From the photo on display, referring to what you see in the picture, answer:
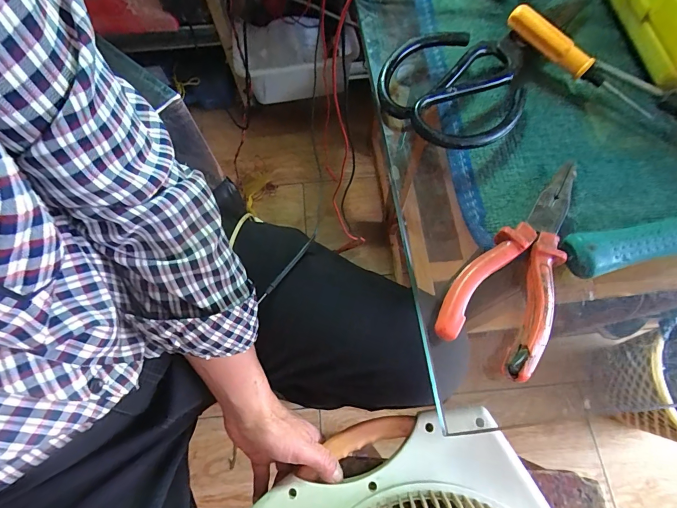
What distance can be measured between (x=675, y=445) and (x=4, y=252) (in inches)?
43.65

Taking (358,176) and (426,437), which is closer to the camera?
(426,437)

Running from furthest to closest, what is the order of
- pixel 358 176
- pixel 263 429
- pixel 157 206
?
1. pixel 358 176
2. pixel 263 429
3. pixel 157 206

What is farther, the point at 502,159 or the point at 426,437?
the point at 426,437

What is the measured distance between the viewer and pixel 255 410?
35.8 cm

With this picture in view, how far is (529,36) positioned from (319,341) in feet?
0.96

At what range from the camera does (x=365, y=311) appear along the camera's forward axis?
353 mm

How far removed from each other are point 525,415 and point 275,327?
2.147 ft

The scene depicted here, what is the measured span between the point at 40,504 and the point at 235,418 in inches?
6.34

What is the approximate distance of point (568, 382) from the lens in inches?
30.21

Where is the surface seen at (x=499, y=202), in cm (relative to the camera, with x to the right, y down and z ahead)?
(10.7, -3.4, 23.3)

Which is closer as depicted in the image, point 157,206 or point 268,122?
point 157,206

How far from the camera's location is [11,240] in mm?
168

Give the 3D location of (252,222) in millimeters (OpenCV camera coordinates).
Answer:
(-101, -37, 415)

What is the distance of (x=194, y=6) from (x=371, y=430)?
701 millimetres

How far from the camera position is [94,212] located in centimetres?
24.5

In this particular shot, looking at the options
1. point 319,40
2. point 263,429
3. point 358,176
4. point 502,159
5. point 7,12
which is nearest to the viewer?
point 7,12

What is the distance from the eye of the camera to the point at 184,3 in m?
0.58

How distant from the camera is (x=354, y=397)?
408 mm

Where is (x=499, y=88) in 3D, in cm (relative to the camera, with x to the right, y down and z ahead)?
(11.2, -11.5, 24.4)

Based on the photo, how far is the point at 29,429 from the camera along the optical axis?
0.22 m

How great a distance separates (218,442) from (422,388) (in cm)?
55.8

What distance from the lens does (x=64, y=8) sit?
0.620 ft
